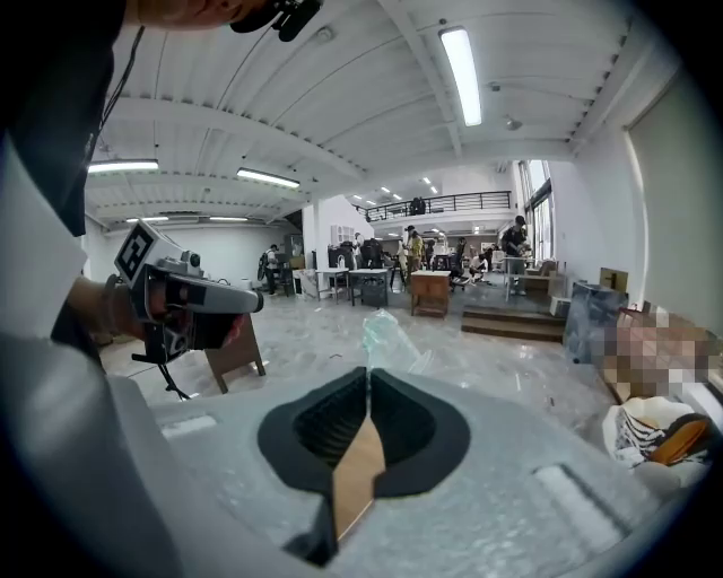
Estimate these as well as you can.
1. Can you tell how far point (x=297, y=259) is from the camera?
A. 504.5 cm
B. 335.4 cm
A. 504.5 cm
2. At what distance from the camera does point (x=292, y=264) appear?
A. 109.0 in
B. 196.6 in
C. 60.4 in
B. 196.6 in
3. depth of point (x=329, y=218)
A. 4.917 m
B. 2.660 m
A. 4.917 m
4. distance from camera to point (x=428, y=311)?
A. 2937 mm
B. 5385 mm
A. 2937 mm
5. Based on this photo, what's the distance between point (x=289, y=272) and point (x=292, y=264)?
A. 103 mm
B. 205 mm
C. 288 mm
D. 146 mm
C. 288 mm
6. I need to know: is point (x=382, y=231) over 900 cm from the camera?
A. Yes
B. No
B. No
